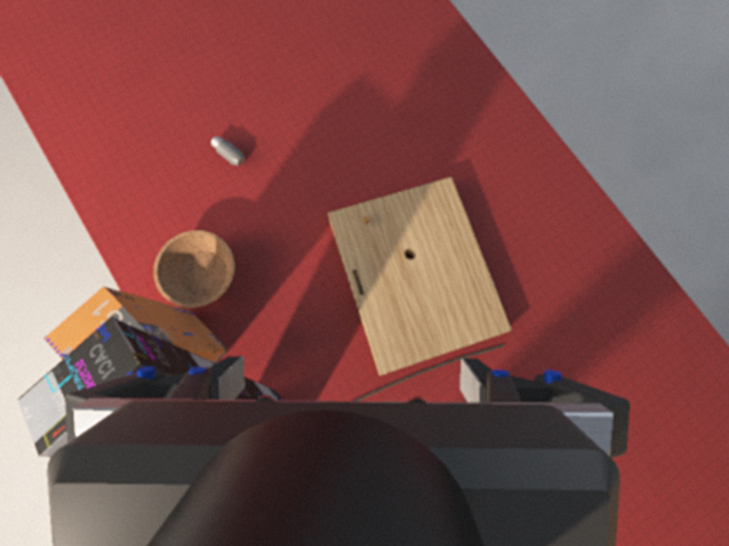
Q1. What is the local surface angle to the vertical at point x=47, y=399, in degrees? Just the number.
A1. 67

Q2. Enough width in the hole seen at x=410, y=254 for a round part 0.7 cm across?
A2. yes

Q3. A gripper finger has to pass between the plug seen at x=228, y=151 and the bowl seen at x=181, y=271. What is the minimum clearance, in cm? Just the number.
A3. 10.9

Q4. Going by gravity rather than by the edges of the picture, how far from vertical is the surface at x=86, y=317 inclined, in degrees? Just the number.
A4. 90

